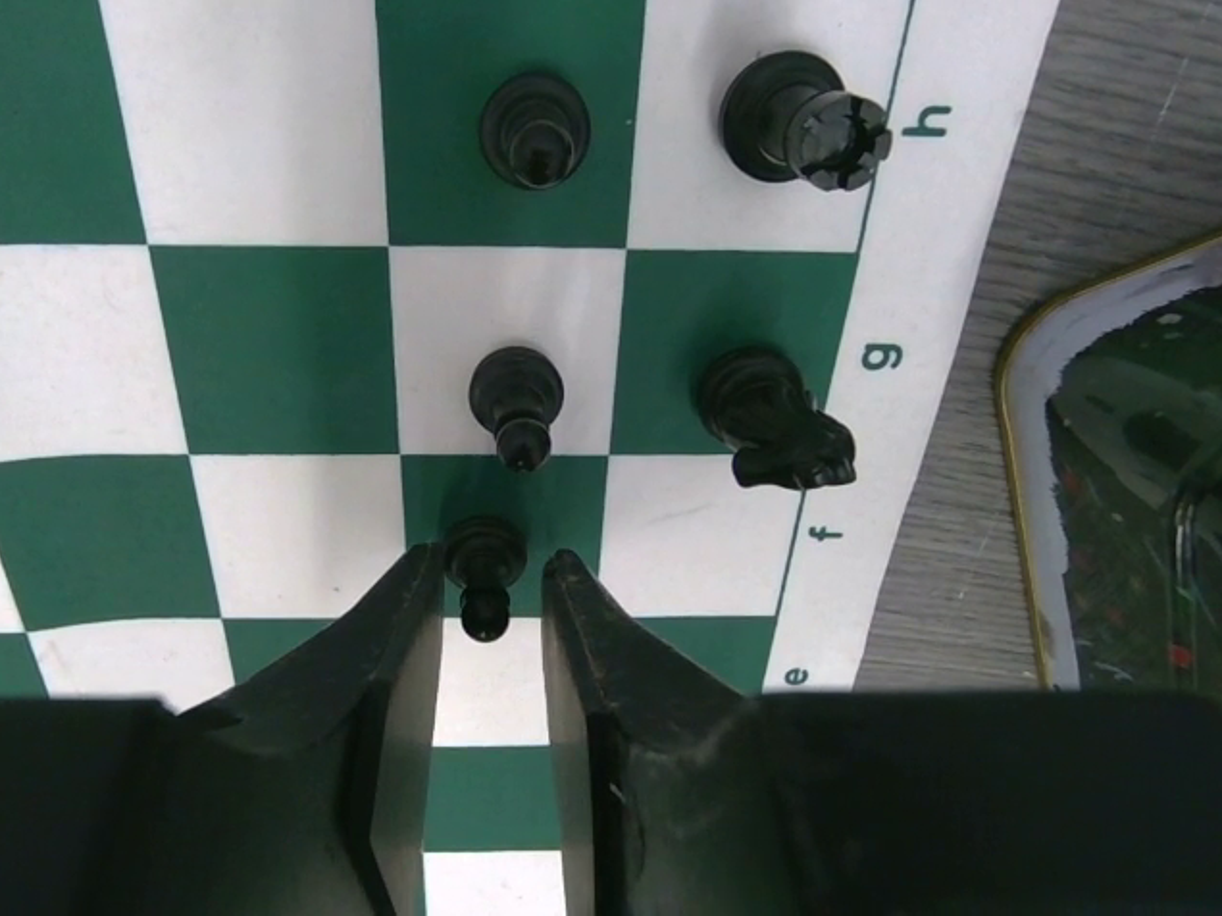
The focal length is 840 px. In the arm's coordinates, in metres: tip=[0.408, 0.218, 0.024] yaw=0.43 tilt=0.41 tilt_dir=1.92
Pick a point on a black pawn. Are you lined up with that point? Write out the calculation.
Black pawn: pixel (516, 387)
Spot straight below the gripper: (487, 565)
Gap right in the image ≈ 0.005 m
Gap up in the image ≈ 0.034 m
Image right, in the arm's axes = (cos(yaw), sin(yaw)) = (cos(0.43), sin(0.43)) = (0.909, 0.417)
Image up, in the arm's axes = (-sin(yaw), cos(yaw)) = (-0.417, 0.909)
Move = gap right * image right + gap up * image up = 0.005 * (0.909, 0.417) + 0.034 * (-0.417, 0.909) = (-0.010, 0.033) m
Target = tip + move = (0.408, 0.218) + (-0.010, 0.033) = (0.398, 0.251) m
Distance to move = sqrt((-0.010)^2 + 0.033^2) = 0.034 m
Lined up (within 0.02 m)? 0.034 >= 0.02, so no
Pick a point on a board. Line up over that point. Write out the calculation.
Board: pixel (126, 256)
Spot straight below the gripper: (487, 565)
Gap right in the image ≈ -0.055 m
Gap up in the image ≈ 0.055 m
Image right, in the arm's axes = (cos(yaw), sin(yaw)) = (cos(0.43), sin(0.43)) = (0.909, 0.417)
Image up, in the arm's axes = (-sin(yaw), cos(yaw)) = (-0.417, 0.909)
Move = gap right * image right + gap up * image up = -0.055 * (0.909, 0.417) + 0.055 * (-0.417, 0.909) = (-0.073, 0.027) m
Target = tip + move = (0.408, 0.218) + (-0.073, 0.027) = (0.335, 0.245) m
Distance to move = sqrt((-0.073)^2 + 0.027^2) = 0.078 m
Lined up before moving (within 0.02 m)? 0.078 >= 0.02, so no
